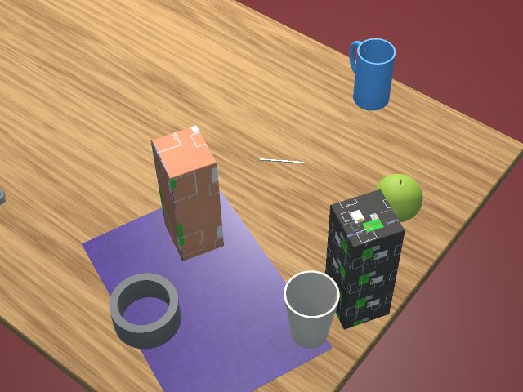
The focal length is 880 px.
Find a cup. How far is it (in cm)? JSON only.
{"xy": [310, 301], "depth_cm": 128.4}
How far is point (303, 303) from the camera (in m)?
1.285
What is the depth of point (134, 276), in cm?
130.7
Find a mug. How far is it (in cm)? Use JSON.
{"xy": [372, 74], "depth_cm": 150.7}
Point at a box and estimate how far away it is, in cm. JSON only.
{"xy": [364, 256], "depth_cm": 116.2}
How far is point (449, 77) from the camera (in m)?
2.655
